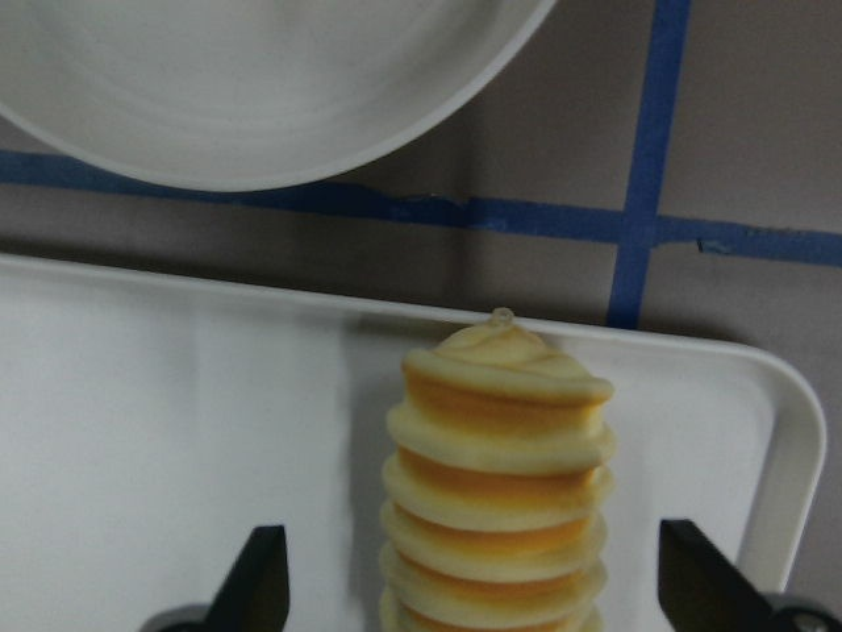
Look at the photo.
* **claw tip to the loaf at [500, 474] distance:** 0.8 in
